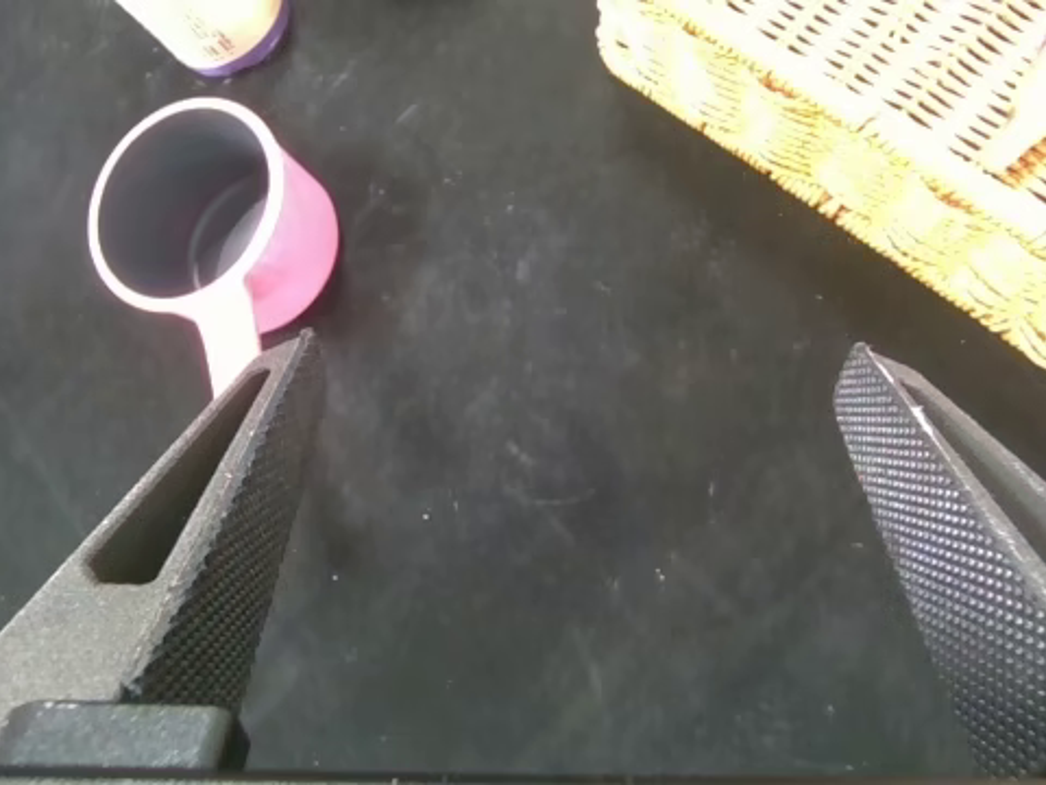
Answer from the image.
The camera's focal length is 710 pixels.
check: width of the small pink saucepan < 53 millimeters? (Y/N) N.
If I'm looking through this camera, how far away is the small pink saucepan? Around 338 millimeters.
